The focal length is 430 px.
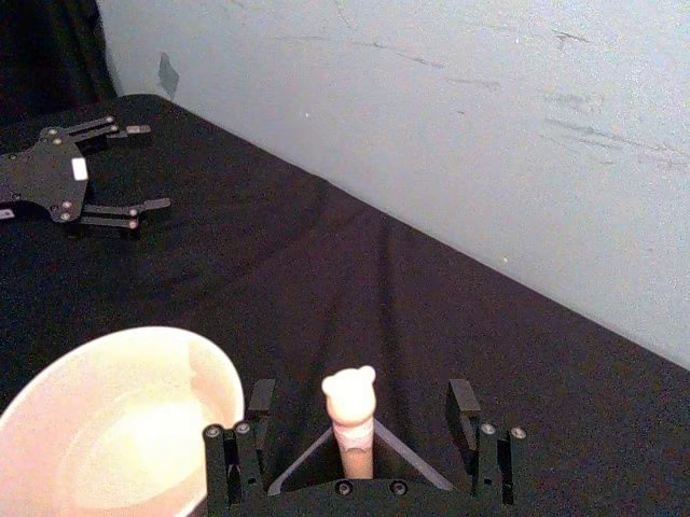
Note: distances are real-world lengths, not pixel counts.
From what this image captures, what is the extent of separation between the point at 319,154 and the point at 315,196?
64mm

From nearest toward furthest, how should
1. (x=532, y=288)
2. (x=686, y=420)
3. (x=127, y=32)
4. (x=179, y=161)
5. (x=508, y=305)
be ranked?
(x=686, y=420) → (x=508, y=305) → (x=532, y=288) → (x=179, y=161) → (x=127, y=32)

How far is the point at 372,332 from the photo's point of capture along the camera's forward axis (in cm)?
37.2

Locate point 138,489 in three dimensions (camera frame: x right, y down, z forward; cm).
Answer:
(-12.7, 14.4, 26.2)

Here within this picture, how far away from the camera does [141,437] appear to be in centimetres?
28.6

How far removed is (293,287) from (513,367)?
20.8 cm

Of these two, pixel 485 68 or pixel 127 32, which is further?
pixel 127 32

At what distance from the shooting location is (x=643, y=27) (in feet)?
0.904

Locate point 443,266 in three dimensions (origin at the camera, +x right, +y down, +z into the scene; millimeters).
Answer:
(104, 8, 437)

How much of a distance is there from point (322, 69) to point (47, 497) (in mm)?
450

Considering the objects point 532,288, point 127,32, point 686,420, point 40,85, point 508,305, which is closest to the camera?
point 686,420

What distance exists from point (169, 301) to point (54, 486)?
0.573 ft

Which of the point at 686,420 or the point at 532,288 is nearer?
the point at 686,420

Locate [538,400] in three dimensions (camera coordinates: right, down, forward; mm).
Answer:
(152, 110, 326)

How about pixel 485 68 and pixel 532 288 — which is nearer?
pixel 485 68

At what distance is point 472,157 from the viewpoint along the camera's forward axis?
0.405 m

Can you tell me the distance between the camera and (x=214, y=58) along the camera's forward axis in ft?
2.000

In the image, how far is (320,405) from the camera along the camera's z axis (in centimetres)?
31.8

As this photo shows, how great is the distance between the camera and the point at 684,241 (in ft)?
1.042

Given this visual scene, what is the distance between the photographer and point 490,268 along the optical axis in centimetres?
43.6

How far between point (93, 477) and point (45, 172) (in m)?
0.210

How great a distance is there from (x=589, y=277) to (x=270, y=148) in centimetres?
44.4

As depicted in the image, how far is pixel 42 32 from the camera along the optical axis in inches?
29.69
